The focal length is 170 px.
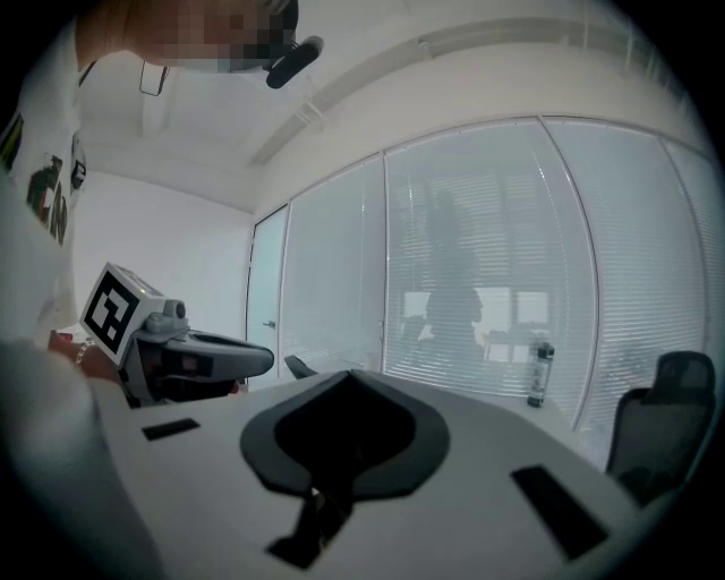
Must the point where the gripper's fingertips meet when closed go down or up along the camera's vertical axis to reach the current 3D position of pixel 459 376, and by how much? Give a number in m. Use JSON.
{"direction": "down", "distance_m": 0.360}

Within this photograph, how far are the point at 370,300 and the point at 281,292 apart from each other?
3.318 ft

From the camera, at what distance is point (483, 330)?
65.6cm

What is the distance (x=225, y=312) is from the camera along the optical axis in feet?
6.309

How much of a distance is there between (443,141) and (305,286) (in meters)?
1.434

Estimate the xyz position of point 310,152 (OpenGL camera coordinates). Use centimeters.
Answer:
(-53.7, 149.9, -155.4)

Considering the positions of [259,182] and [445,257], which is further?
[259,182]

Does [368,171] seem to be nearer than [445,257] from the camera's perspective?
No

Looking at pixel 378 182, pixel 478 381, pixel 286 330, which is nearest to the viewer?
pixel 478 381

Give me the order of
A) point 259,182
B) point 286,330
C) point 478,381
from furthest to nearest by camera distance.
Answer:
point 259,182
point 286,330
point 478,381

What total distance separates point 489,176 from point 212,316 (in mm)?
2943

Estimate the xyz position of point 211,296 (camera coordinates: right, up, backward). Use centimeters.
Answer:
(-189.5, -9.7, -178.4)

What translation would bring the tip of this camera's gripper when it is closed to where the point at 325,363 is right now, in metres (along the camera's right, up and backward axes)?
(-0.241, -0.486, -1.064)

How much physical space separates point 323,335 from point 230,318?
1.654 metres

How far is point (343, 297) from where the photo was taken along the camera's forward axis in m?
1.128

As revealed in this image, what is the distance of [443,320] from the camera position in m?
0.765

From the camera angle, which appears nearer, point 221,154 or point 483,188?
point 483,188

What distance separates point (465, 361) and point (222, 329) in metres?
2.586

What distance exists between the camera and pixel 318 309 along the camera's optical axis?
1.255 meters

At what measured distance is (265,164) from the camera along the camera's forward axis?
226.7 cm

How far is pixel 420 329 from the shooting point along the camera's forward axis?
2.700ft

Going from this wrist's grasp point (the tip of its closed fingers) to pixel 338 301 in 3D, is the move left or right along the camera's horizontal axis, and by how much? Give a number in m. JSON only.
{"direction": "left", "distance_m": 0.141}

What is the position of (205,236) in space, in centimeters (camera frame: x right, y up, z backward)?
(-199.0, 67.8, -171.8)

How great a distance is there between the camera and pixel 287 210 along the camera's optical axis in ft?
5.533

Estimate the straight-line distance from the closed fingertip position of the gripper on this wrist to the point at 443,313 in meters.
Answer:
0.779

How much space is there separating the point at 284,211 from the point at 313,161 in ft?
2.022

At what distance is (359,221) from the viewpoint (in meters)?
1.112
